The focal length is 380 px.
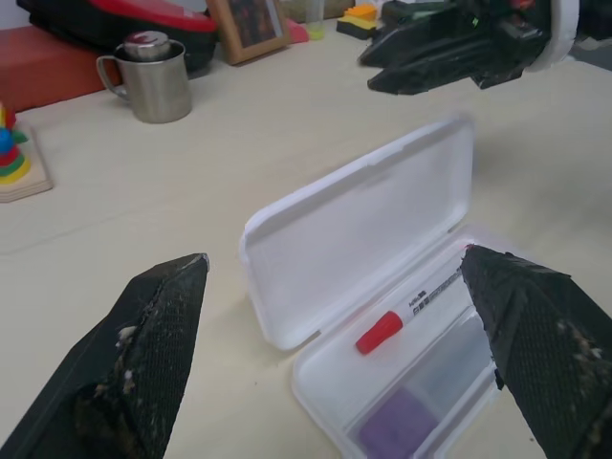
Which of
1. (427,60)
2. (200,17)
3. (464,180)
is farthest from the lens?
(200,17)

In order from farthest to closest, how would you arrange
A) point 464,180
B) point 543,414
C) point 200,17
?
point 200,17
point 464,180
point 543,414

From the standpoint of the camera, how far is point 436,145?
0.27 meters

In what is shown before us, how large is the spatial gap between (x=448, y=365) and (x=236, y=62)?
54.7cm

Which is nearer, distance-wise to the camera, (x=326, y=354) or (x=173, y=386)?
(x=173, y=386)

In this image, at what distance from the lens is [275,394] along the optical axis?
0.749ft

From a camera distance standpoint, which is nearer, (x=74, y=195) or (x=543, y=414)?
(x=543, y=414)

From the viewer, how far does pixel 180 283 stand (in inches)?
3.26

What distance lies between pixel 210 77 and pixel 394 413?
52.7 cm

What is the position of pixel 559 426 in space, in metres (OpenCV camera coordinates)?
(0.045, 0.035, 0.066)

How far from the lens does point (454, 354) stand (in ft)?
0.81

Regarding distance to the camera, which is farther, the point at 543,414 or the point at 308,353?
the point at 308,353

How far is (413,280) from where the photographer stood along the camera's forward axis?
0.29 m

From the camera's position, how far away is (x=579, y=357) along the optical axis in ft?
0.20

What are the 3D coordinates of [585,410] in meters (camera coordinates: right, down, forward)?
(0.045, 0.029, 0.060)

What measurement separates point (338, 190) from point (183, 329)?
150 millimetres

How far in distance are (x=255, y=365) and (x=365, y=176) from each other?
138mm

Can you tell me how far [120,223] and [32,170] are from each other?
12.8cm

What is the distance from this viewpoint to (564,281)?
7.3 cm

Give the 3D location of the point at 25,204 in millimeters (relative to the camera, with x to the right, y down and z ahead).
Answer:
(-270, -26, 360)

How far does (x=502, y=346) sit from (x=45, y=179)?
0.43m

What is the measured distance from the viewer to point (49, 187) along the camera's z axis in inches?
14.79

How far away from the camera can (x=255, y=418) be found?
22.0 cm
